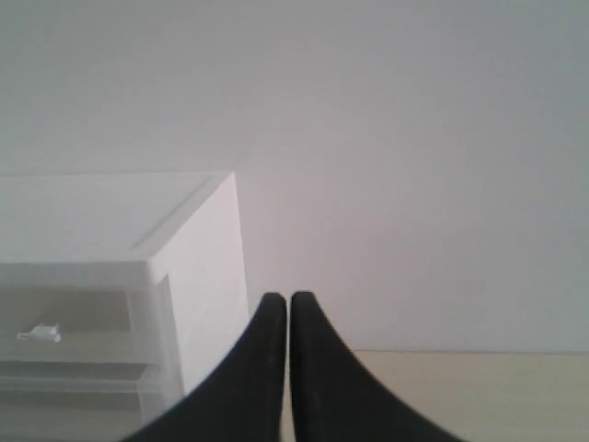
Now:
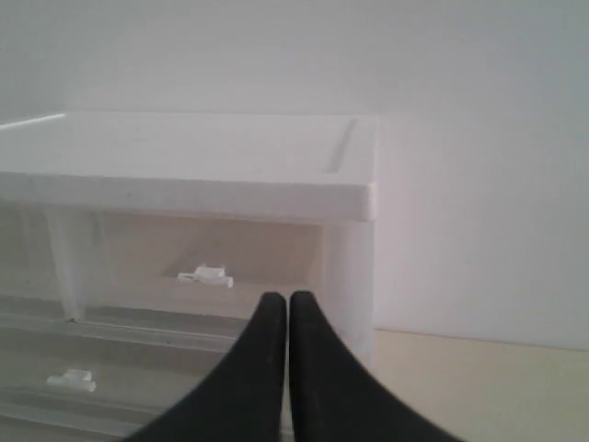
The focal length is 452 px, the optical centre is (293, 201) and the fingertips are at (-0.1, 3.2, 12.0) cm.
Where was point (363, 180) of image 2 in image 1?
[146, 256]
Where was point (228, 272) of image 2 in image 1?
[59, 329]
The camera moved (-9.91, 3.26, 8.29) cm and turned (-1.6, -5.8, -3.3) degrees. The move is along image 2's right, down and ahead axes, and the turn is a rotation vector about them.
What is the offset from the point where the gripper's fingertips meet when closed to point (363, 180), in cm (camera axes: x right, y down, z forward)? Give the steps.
In image 1: (146, 256)
Lens distortion: small
Corrected for the turn = (146, 256) rotated by (1.6, 5.8, 3.3) degrees = (193, 235)
Shift in x = 193 - 363 = -170 px
Pixels from centre = 193 - 293 = -100 px
Depth = (focal length * move right - pixels from centre * move ahead) / shift = (452 * (-9.91) - (-100) * 8.29) / (-170) = (-4479.32 - (-829)) / (-170) = -3650.32 / (-170) = 21.5 cm
Right of the camera = (x - centre x) * depth / focal length = (363 - 293) * 21.5 / 452 = 3.3 cm
Down from the camera = (y - centre y) * depth / focal length = (180 - 201) * 21.5 / 452 = -1.0 cm
From the fingertips = (right, down, depth) - fingertips = (3.3, -1.0, 21.5) - (-0.1, 3.2, 12.0) = (3.4, -4.2, 9.5) cm
Between the fingers? no
